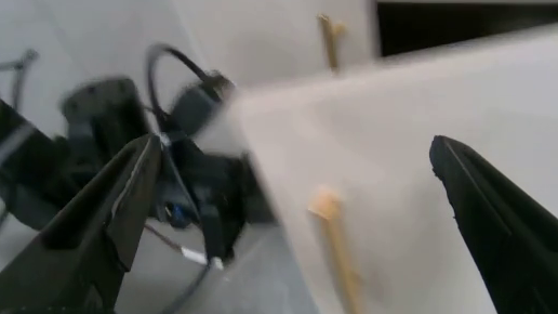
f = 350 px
Operator: Using depth, how far is pixel (501, 194) from pixel (53, 86)? Give it in cm. Roughly is fine. Return JSON.
Robot: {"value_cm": 67}
Operator: Using depth, how far is pixel (282, 27) from pixel (357, 51)? Give it in cm. Roughly is fine. Return JSON.
Robot: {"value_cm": 12}
Operator: Using depth, how far is pixel (85, 121) from pixel (129, 46)? Give it in cm. Roughly is fine. Return JSON.
Robot: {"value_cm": 43}
